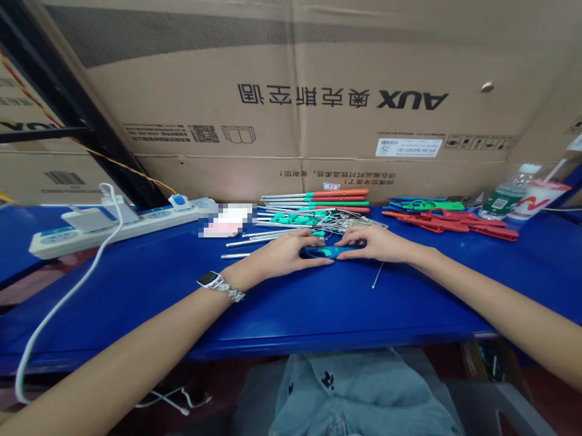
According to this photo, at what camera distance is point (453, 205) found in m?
0.426

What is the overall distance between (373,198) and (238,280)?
417mm

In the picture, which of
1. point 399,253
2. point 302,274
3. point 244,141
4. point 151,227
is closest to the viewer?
point 399,253

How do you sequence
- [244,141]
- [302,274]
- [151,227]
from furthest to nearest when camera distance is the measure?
[151,227], [244,141], [302,274]

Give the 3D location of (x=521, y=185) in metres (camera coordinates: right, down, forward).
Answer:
(0.535, -0.103, 0.349)

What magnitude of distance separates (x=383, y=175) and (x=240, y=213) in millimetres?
370

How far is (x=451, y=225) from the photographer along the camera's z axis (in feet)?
1.229

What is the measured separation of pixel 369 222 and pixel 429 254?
7.76 inches

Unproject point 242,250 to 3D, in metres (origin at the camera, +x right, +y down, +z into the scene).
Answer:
(-0.090, 0.083, 0.411)

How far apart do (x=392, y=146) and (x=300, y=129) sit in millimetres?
204

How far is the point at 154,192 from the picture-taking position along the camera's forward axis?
58.0cm

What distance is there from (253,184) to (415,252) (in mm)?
422

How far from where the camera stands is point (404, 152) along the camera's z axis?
39.6 cm

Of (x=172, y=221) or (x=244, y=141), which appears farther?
(x=172, y=221)

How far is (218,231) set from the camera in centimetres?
46.6

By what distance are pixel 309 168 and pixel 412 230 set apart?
321mm

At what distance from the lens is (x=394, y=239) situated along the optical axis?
10.79 inches

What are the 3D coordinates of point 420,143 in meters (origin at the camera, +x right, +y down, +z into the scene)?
(0.282, -0.219, 0.377)

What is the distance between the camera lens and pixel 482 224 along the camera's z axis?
0.368 metres

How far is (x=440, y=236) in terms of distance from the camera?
1.289 ft

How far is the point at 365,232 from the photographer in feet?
0.986

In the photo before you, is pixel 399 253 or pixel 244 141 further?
pixel 244 141
